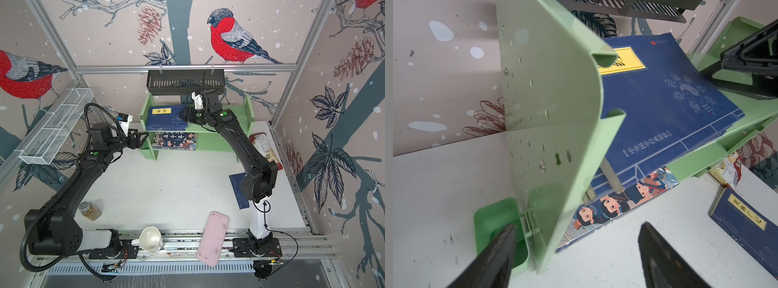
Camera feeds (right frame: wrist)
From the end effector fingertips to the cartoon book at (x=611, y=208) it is 16.4 cm.
